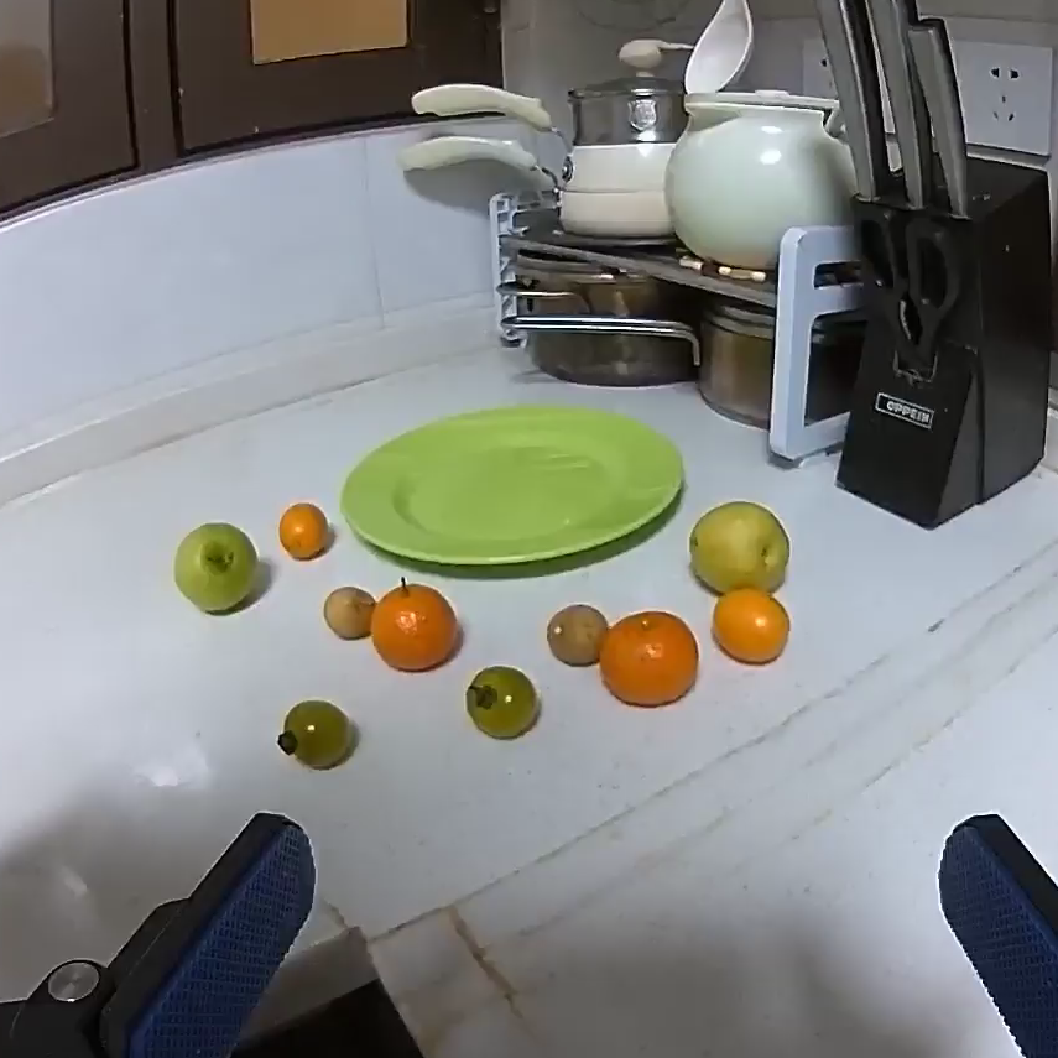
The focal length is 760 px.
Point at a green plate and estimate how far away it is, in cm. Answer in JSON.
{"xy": [516, 485], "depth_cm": 50.2}
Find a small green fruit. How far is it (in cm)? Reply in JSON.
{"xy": [503, 703], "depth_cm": 30.8}
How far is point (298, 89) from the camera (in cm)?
59.0
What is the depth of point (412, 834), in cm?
27.5
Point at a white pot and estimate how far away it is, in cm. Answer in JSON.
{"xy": [756, 161], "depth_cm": 44.3}
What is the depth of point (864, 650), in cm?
36.5
